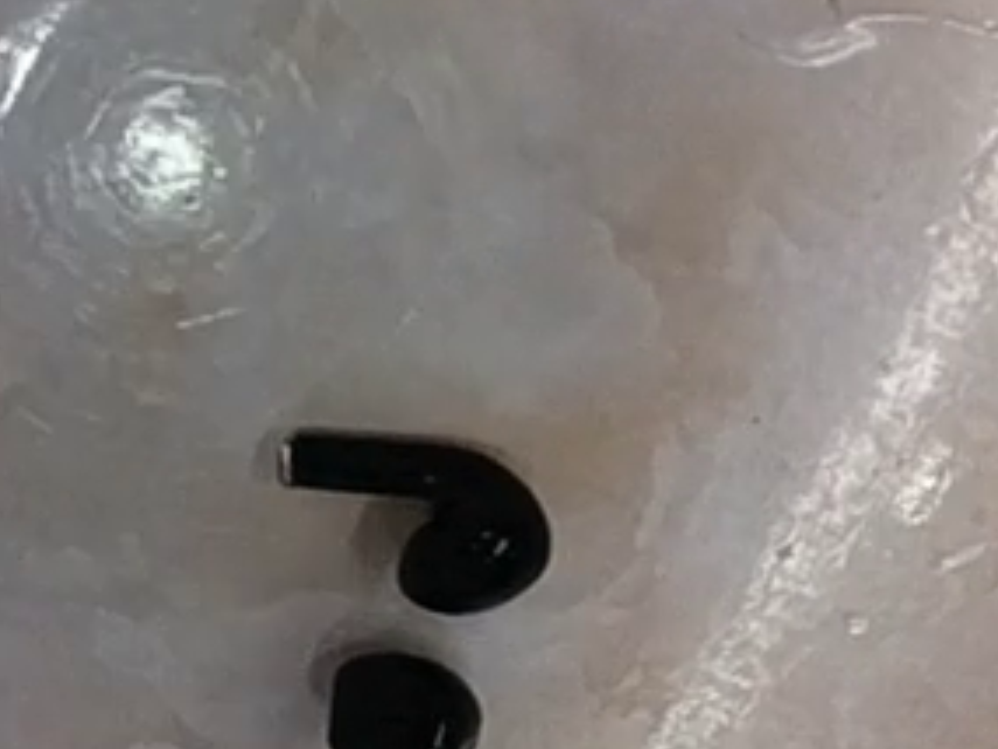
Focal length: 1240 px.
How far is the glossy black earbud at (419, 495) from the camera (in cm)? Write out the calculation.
Physical size ~ 2.7 cm
Opposite edges: (356, 435), (524, 594)
Apparent size = sqrt((524 - 356)**2 + (594 - 435)**2) = 231 px
Distance from the camera = focal length * physical size / apparent size = 1240 * 2.7 / 231 = 14.5 cm
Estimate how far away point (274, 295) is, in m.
0.139
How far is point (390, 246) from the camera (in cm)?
13.9
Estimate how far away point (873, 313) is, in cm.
13.9
